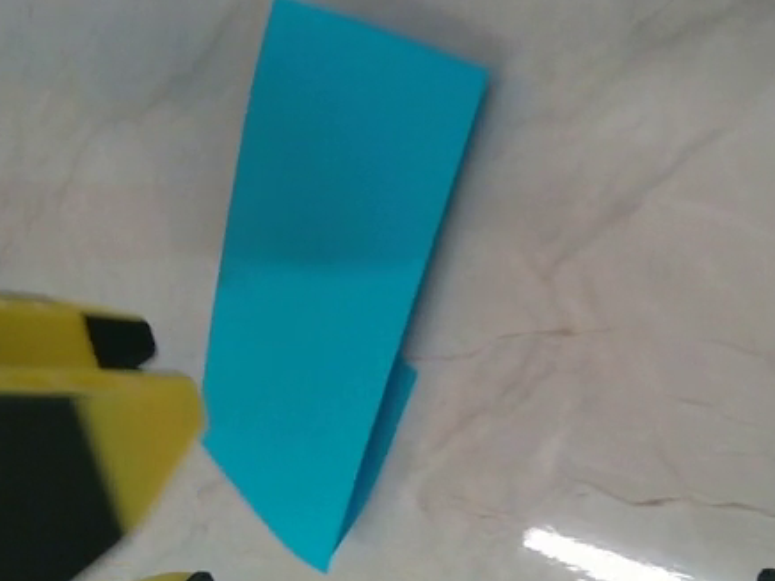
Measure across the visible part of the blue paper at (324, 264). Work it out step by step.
Physical span ≈ 19.0 cm
Edge pixels: (262, 517), (382, 31)
Span in pixels = √((382 - 262)² + (517 - 31)²) = 501 px
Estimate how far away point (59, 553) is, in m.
0.15
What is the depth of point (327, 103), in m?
0.25
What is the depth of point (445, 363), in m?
0.24
